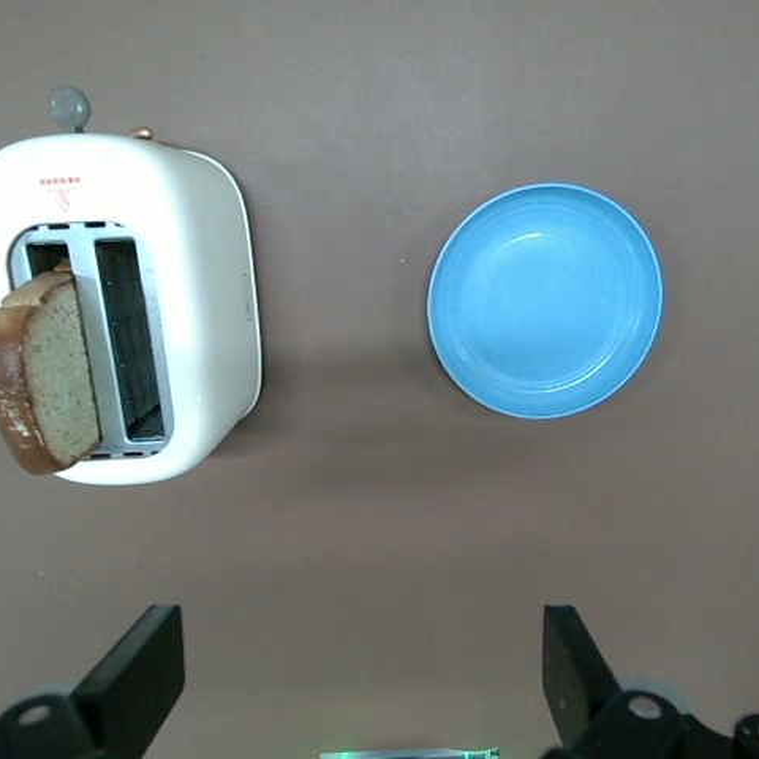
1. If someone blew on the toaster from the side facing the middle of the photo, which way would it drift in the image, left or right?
Left.
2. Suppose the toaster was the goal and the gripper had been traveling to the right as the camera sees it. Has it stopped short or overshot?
Overshot.
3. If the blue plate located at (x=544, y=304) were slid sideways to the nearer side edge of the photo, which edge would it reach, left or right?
Right.
